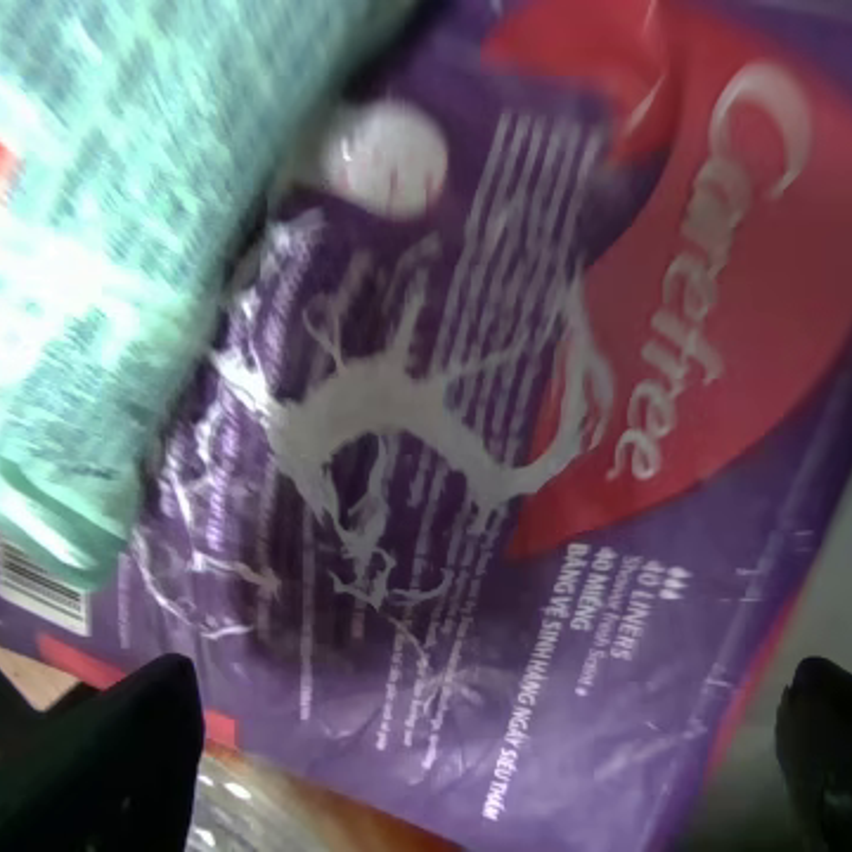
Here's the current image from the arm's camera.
Up or down, and how much, to bring the fingers in line with the purple pack in the wrist camera picture? Answer: 5.2 cm up
Is the purple pack located at the right of the gripper, in this picture? Answer: yes
How far is the purple pack in front of your fingers, counting only the direction they point? Answer: about 0.9 cm
